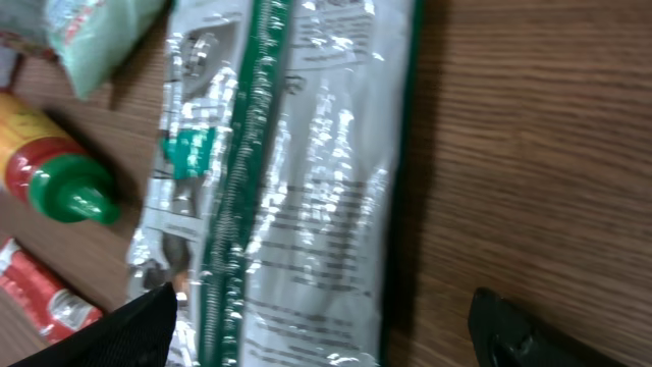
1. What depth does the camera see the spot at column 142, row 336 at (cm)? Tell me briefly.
In this image, the depth of the spot at column 142, row 336 is roughly 7.7cm.
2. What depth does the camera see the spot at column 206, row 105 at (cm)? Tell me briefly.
Along the camera's viewing axis, the spot at column 206, row 105 is 14.2cm out.
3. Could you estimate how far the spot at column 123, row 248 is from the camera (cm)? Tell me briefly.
The spot at column 123, row 248 appears at a camera distance of 19.5cm.
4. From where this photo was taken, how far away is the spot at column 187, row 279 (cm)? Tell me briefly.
In camera coordinates, the spot at column 187, row 279 has a depth of 13.1cm.
